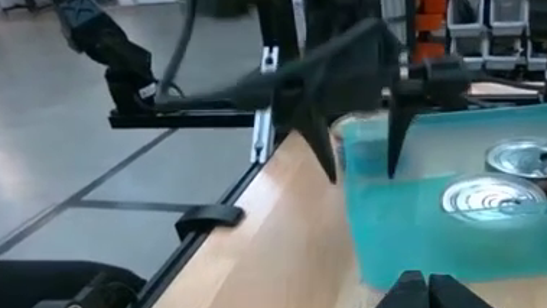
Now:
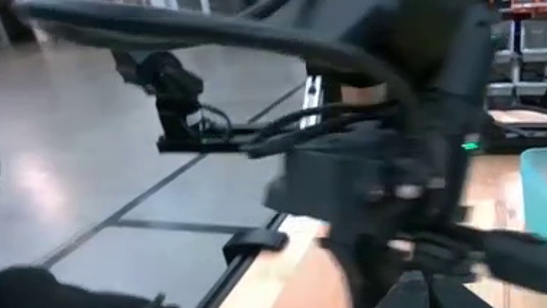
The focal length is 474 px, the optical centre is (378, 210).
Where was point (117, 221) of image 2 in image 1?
[79, 202]
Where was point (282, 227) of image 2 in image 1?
[238, 202]
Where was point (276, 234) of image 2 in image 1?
[231, 209]
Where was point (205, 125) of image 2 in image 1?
[160, 98]
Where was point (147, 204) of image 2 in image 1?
[110, 184]
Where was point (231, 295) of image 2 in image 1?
[183, 272]
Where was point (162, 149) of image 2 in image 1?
[115, 124]
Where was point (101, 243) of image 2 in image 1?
[63, 224]
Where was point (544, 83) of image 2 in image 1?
[514, 57]
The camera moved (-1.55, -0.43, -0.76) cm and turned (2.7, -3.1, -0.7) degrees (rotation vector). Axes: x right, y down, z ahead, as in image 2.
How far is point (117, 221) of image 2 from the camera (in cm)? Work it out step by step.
Same point in image 1: (79, 202)
Lens distortion: small
Without the rotation = (79, 202) rotated by (-2.7, 3.1, 0.7) degrees = (114, 221)
Parallax in x = 114 - 117 = -3 px, too small to triangulate
Estimated depth: about 228.6 cm
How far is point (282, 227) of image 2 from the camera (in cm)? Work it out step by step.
Same point in image 1: (238, 202)
Lens distortion: small
Without the rotation = (238, 202) rotated by (-2.7, 3.1, 0.7) degrees = (265, 223)
Parallax in x = 265 - 282 = -17 px
Pixels from centre = 265 - 378 = -113 px
Depth = (focal length * move right - pixels from centre * move ahead) / parallax = (474 * (-1.55) - (-113) * (-0.76)) / (-17) = (-734.7 - 85.88) / (-17) = -820.58 / (-17) = 48.3 cm
